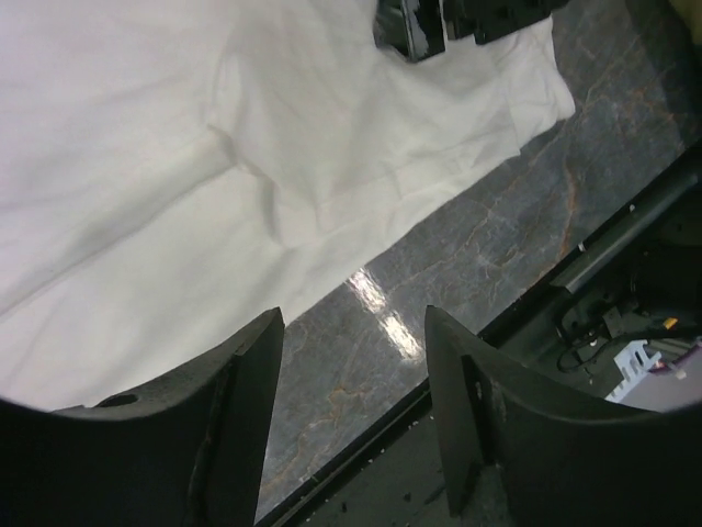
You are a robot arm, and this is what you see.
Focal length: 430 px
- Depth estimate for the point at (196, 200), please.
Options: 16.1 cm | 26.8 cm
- 26.8 cm
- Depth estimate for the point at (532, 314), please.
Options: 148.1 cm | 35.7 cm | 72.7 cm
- 35.7 cm
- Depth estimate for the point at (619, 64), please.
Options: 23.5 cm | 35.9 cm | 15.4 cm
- 35.9 cm
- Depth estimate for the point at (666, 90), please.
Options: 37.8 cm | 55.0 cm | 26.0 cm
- 37.8 cm
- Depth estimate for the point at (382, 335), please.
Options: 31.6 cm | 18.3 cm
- 31.6 cm
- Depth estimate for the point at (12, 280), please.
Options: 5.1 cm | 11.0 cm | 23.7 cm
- 23.7 cm
